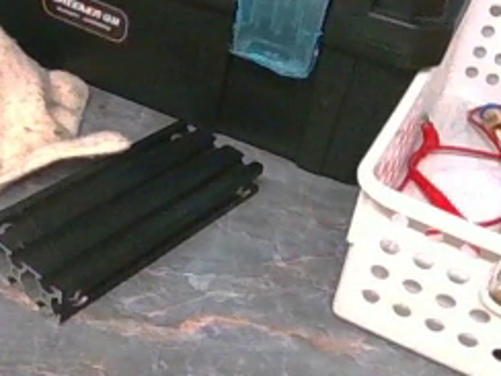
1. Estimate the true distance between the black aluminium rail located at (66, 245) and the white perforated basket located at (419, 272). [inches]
6.0
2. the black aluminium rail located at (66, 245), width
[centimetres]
5.9
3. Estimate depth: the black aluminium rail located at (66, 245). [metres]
0.357
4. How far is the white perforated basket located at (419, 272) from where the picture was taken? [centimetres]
33.0
